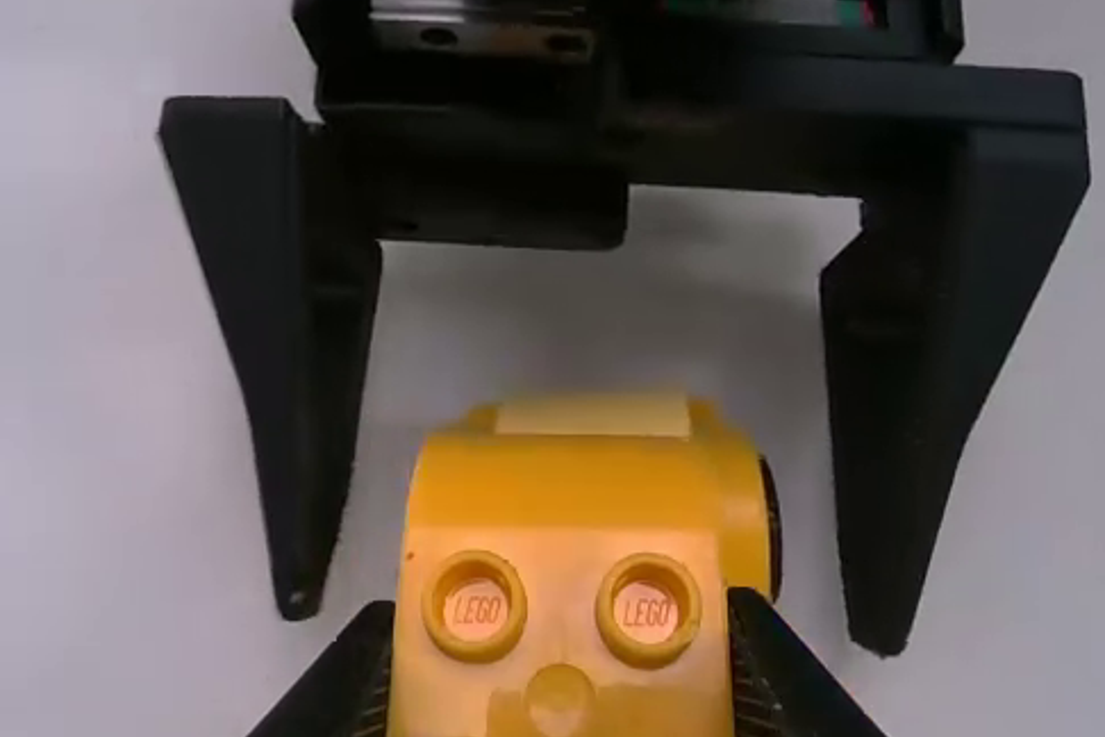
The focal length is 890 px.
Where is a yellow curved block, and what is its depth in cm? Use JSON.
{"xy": [578, 528], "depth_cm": 8.7}
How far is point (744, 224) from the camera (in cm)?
21.8
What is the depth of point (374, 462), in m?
0.18
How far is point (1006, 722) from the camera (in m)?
0.15
